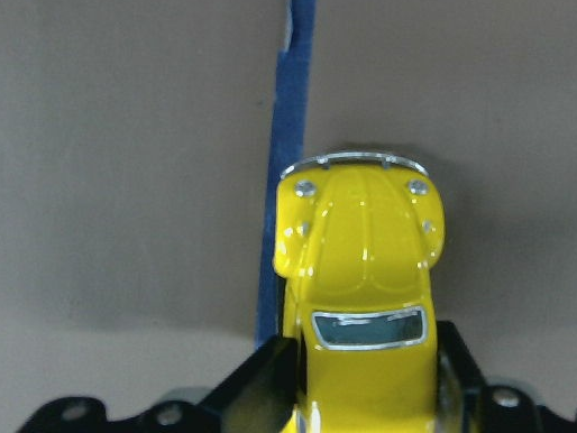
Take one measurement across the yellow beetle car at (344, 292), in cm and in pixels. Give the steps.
Real size ≈ 3.9 cm
Edge pixels: (284, 292), (430, 292)
Size in the image = 430 − 284 = 146 px
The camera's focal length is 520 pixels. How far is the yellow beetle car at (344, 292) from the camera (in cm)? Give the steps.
Distance = focal length × real size / size in the image = 520 × 3.9 / 146 = 13.9 cm
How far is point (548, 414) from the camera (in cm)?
10.5
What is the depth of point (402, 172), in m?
0.146
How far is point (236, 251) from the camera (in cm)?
16.0
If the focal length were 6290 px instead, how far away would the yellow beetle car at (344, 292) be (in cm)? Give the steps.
Distance = focal length × real size / size in the image = 6290 × 3.9 / 146 = 168.0 cm
